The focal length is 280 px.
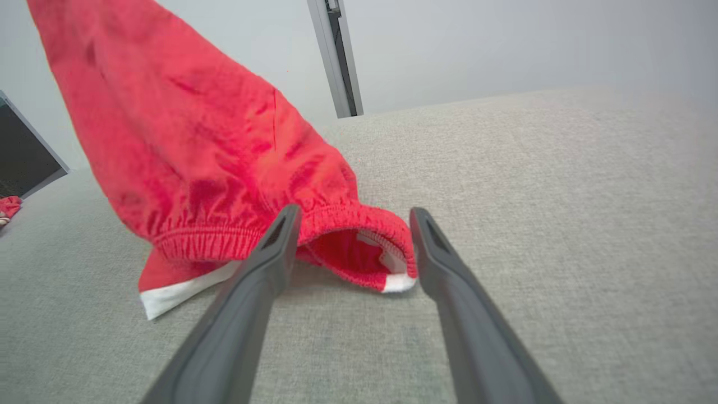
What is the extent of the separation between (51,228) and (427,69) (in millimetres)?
698

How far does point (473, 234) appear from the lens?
18.2cm

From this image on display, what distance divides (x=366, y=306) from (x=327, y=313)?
0.023 metres

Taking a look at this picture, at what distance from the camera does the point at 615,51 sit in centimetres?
54.3

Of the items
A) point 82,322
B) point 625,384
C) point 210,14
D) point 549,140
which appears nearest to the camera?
point 625,384

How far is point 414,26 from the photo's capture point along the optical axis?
0.572 metres

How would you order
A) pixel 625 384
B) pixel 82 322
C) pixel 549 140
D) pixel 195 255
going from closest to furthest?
1. pixel 625 384
2. pixel 195 255
3. pixel 82 322
4. pixel 549 140

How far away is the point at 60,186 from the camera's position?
456 mm

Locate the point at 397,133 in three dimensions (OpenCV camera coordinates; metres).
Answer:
(0.046, -0.077, 0.322)

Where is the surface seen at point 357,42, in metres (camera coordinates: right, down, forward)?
(-0.001, -0.347, 0.604)

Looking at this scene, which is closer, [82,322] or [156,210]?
[156,210]

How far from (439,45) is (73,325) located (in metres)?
0.700

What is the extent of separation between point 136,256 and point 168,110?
0.147 metres

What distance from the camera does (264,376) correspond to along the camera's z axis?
0.139 metres

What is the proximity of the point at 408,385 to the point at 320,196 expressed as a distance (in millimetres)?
103

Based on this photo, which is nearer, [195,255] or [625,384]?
[625,384]

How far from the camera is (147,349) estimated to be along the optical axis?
0.165 meters

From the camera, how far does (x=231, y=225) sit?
0.166 meters

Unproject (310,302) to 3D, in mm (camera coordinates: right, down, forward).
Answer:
(-29, 63, 166)

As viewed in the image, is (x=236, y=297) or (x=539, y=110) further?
(x=539, y=110)

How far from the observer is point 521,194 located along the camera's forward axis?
0.201 meters

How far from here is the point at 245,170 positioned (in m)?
0.174

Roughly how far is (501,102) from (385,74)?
14.11 inches
